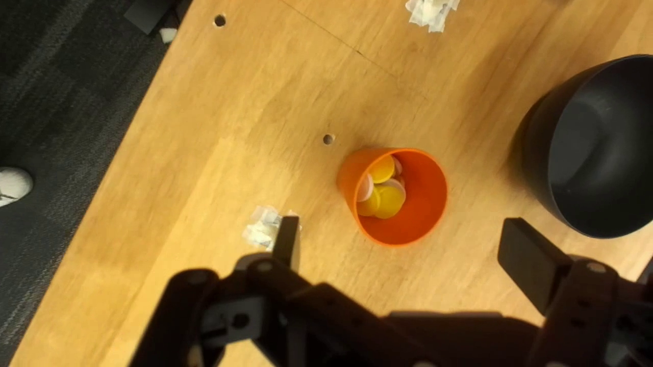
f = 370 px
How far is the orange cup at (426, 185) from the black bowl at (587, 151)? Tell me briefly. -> My estimate is 9.0 inches.
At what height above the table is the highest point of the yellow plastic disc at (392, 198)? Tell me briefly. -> It reaches 1.9 inches.
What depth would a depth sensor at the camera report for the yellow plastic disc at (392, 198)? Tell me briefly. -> It's 12.7 inches away.
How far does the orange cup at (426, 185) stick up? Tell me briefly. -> Its top is 3.1 inches up.
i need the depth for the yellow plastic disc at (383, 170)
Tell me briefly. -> About 12.1 inches.
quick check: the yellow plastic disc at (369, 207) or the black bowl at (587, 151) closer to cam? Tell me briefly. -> That would be the yellow plastic disc.
